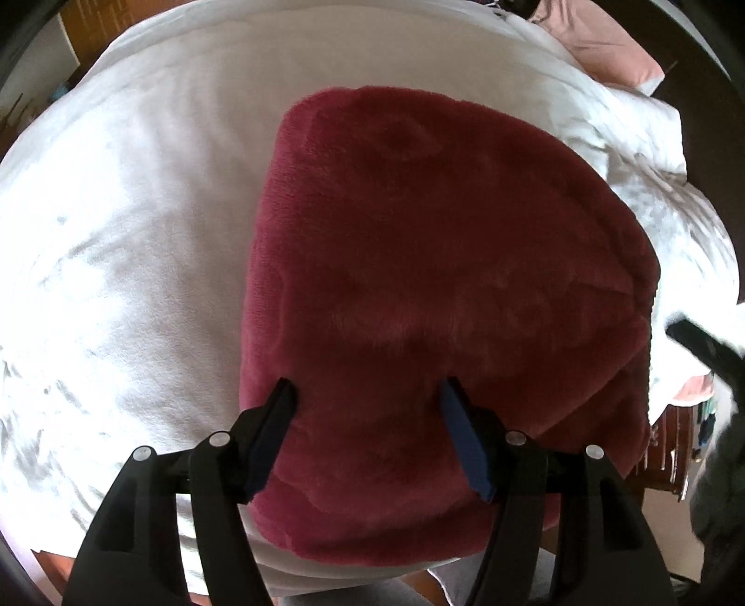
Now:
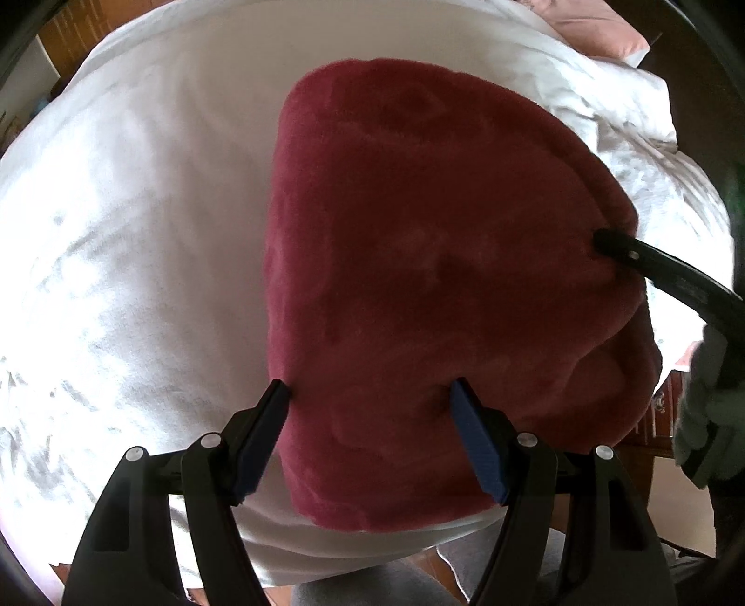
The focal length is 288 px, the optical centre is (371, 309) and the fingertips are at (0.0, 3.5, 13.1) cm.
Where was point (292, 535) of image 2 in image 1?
[273, 552]
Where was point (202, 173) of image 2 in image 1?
[205, 188]
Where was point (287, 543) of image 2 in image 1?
[267, 559]
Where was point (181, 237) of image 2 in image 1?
[179, 255]
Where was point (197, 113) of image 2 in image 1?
[205, 123]
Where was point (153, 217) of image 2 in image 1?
[153, 230]
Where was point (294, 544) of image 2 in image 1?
[274, 560]
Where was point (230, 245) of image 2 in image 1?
[227, 269]
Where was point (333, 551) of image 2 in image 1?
[315, 570]
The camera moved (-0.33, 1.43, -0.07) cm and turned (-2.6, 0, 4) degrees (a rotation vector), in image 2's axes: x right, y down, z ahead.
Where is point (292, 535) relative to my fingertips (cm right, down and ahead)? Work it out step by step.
Match in image 1: (273, 552)
Lens distortion: too large to triangulate
Depth ≈ 15.9 cm
Right of the camera ≈ -5.8 cm
Down from the camera ≈ 16.7 cm
Offset = (right, down, depth) − fingertips = (-5.8, 16.7, 15.9) − (0.0, 3.5, 13.1) = (-5.8, 13.2, 2.8) cm
Would closing now pinch that exact spot? no
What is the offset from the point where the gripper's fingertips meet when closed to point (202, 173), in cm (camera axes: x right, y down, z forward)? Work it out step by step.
Match in image 1: (205, 188)
Lens distortion: too large to triangulate
Depth ≈ 18.0 cm
Right of the camera ≈ -13.3 cm
Down from the camera ≈ -10.7 cm
Offset = (right, down, depth) − fingertips = (-13.3, -10.7, 18.0) − (0.0, 3.5, 13.1) = (-13.3, -14.2, 4.9) cm
Would closing now pinch that exact spot? no
